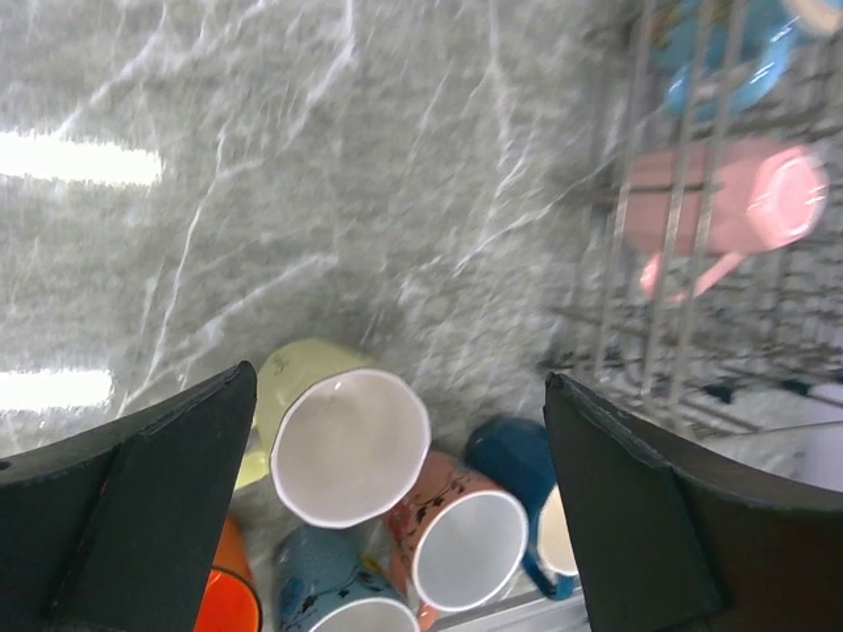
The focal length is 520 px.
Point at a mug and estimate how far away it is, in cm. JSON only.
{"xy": [361, 461], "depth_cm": 28.6}
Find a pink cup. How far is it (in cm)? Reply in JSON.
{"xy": [773, 183], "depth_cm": 30.6}
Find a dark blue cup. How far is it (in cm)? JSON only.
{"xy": [507, 448], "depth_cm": 37.6}
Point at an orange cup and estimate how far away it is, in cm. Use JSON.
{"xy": [229, 608], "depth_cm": 27.1}
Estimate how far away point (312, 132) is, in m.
0.327
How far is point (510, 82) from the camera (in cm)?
38.3
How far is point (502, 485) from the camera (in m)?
0.364
